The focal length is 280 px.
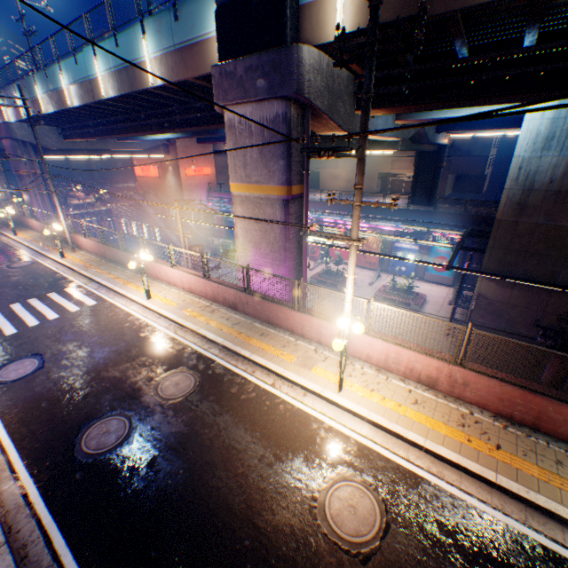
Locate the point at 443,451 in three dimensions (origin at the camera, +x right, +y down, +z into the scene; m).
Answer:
(3.61, 3.79, 6.44)

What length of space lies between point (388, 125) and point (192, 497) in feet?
58.9

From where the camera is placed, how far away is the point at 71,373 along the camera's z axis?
9234 millimetres

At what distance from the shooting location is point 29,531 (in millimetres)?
5316

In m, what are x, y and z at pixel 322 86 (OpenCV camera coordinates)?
(1.34, -6.85, 9.85)

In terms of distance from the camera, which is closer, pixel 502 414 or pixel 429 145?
pixel 502 414

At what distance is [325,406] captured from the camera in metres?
7.86

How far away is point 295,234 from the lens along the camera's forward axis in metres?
11.9

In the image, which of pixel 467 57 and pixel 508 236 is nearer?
pixel 467 57

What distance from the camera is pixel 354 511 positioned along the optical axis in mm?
5559

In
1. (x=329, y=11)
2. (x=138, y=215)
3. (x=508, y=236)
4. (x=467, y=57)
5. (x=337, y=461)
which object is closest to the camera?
(x=337, y=461)

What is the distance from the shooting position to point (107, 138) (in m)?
26.1

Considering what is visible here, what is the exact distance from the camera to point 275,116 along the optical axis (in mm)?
9875

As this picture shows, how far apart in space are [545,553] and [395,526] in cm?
250

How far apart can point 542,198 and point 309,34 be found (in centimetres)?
1298

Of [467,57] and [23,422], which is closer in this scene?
[23,422]

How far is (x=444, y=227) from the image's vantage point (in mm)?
23391

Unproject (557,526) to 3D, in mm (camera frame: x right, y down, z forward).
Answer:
(5091, 4514, 5281)

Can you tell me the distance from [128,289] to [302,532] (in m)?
13.2

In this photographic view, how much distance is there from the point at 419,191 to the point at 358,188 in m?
33.6

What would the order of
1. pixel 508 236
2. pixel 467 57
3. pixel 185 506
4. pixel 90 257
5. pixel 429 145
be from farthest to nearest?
pixel 429 145
pixel 90 257
pixel 508 236
pixel 467 57
pixel 185 506

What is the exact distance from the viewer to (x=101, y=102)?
699 inches

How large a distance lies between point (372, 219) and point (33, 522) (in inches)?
999
